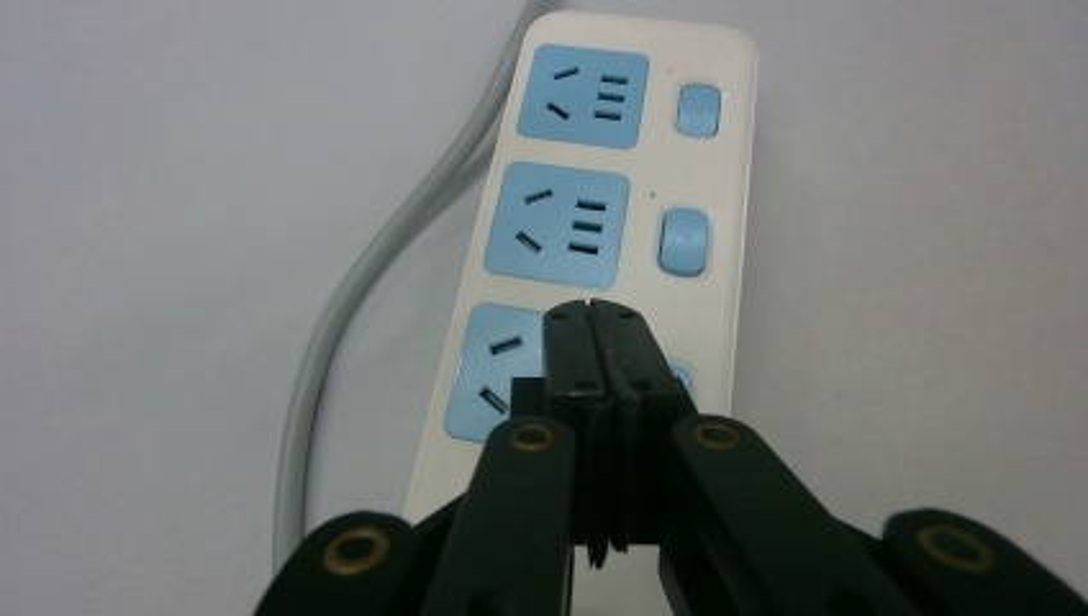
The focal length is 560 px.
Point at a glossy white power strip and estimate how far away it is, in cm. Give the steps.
Location: (686, 170)
Edges: (470, 251), (735, 312)
Size in the image = √((735 - 470)² + (312 - 251)²) = 272 px
Physical size ≈ 7.0 cm
Distance from the camera = focal length · physical size / size in the image = 560 · 7.0 / 272 = 14.4 cm
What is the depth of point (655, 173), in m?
0.15
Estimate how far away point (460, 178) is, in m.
0.19
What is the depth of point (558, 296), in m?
0.14
